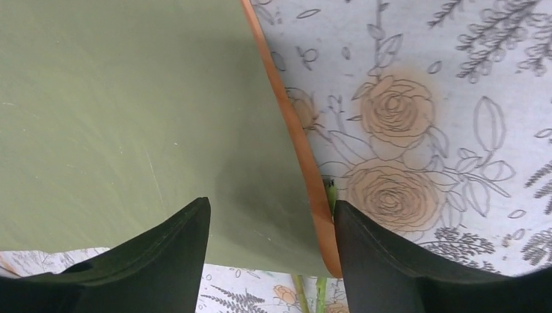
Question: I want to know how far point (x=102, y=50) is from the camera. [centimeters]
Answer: 16.4 cm.

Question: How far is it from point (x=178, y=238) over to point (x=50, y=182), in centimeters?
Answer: 23.0 cm.

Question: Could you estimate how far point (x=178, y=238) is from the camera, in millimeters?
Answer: 99 mm.

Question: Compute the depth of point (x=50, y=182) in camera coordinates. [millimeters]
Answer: 266 mm.

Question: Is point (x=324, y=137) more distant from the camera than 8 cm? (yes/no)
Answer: Yes.

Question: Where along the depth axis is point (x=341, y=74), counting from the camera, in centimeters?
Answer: 11.9 cm.

